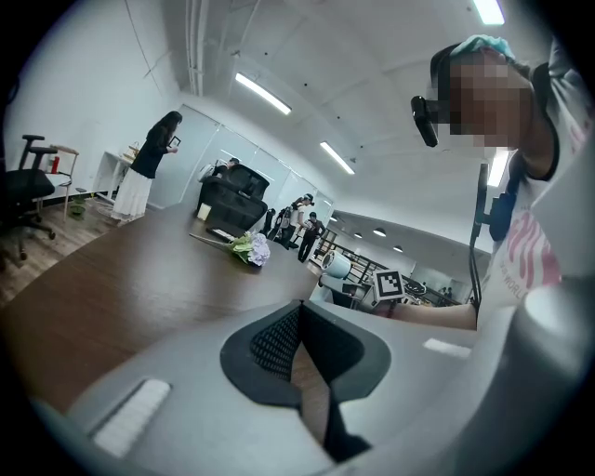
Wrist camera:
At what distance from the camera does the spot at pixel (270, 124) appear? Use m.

The spot at pixel (270, 124) sits 3.110 metres from the camera.

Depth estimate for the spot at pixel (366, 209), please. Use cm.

From the lens, the spot at pixel (366, 209) is about 411.4 centimetres away.

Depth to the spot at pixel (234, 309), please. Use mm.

The spot at pixel (234, 309) appears at a camera distance of 237 millimetres.

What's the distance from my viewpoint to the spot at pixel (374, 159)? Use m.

The spot at pixel (374, 159) is at a depth of 3.484 metres.

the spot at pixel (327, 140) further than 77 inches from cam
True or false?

true

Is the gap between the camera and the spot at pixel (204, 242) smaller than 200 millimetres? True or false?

false

